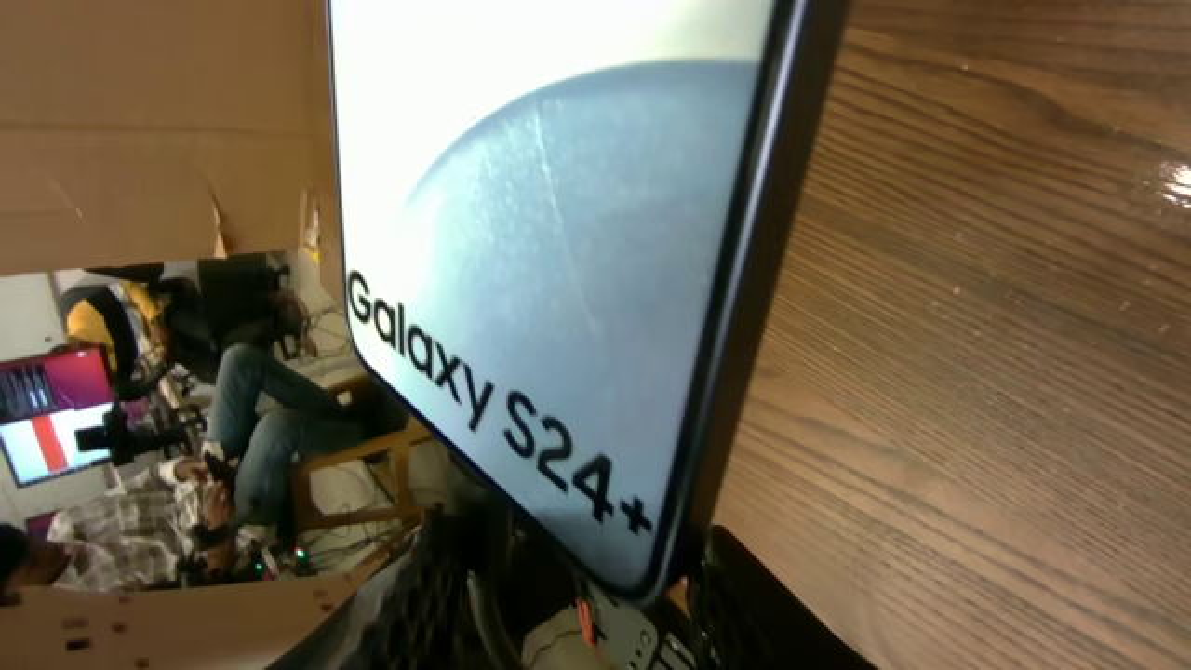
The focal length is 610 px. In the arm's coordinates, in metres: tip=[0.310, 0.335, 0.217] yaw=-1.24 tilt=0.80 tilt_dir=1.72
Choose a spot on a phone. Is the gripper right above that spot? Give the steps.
Phone: at (555, 326)
Going straight down, the gripper lands at: (991, 303)
Offset right in the image ≈ 0.007 m, after correcting for the viewing angle (in raw pixels, the point is left of the landing spot)
Offset up in the image ≈ 0.041 m, after correcting for the viewing angle (in raw pixels, the point is below the landing spot)
Image right, in the arm's axes = (cos(yaw), sin(yaw)) = (cos(-1.24), sin(-1.24)) = (0.325, -0.946)
Image up, in the arm's axes = (-sin(yaw), cos(yaw)) = (0.946, 0.325)
Move = offset right * image right + offset up * image up = 0.007 * (0.325, -0.946) + 0.041 * (0.946, 0.325) = (0.041, 0.007) m
Target = tip + move = (0.310, 0.335) + (0.041, 0.007) = (0.351, 0.342) m
Length of the move = sqrt(0.041^2 + 0.007^2) = 0.042 m
Lined up (within 0.02 m)? 0.042 >= 0.02, so no
